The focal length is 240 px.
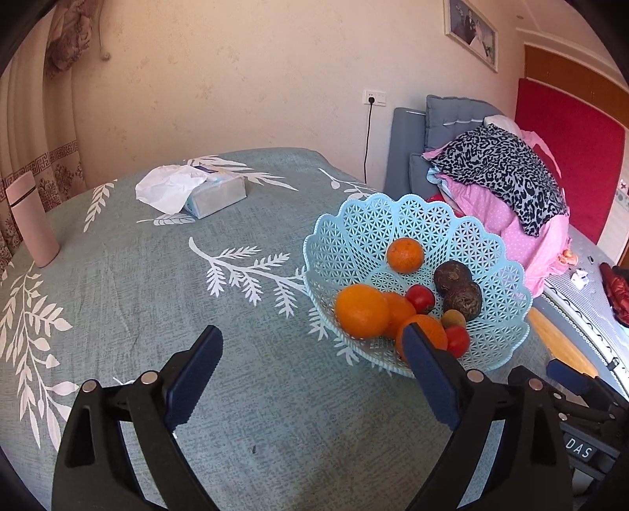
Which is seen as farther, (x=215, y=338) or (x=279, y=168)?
(x=279, y=168)

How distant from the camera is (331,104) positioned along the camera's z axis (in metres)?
1.070

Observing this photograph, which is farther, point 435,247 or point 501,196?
point 501,196

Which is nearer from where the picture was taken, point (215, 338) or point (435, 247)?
point (215, 338)

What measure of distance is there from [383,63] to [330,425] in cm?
157.9

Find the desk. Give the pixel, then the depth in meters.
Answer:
[244, 298], 0.217 meters

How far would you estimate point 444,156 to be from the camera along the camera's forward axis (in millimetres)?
1179

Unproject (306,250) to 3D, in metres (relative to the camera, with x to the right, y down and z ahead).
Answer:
(-0.004, -0.008, 0.198)

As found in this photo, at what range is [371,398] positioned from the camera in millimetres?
149

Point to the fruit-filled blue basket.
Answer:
[416,278]

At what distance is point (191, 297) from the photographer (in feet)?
0.698

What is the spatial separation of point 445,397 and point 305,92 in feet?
4.101

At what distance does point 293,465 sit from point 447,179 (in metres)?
1.426

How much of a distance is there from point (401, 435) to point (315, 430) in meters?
0.060

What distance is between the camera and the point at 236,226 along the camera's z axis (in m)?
0.306

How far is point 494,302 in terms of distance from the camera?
0.183 m

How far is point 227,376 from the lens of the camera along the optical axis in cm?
15.8

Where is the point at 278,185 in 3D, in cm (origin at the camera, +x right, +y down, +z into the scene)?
(-5.9, -13.2, 41.1)

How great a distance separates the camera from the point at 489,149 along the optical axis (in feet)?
3.364
